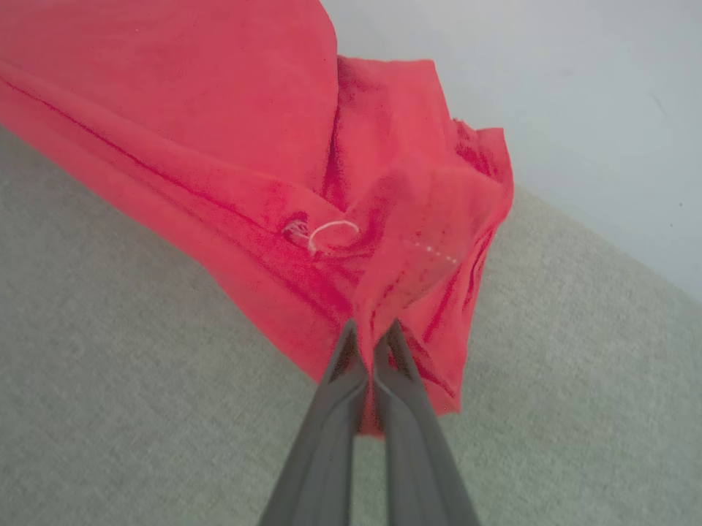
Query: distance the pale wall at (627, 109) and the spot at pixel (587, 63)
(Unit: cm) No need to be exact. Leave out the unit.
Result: 6
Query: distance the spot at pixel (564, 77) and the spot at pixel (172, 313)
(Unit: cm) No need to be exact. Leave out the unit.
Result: 36
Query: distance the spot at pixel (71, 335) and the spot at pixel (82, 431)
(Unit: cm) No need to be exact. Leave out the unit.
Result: 4
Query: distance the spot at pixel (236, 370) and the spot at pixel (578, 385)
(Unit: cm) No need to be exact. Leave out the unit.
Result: 18
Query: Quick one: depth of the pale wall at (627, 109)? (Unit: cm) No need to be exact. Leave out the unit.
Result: 30
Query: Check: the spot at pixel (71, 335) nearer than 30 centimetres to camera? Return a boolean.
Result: true
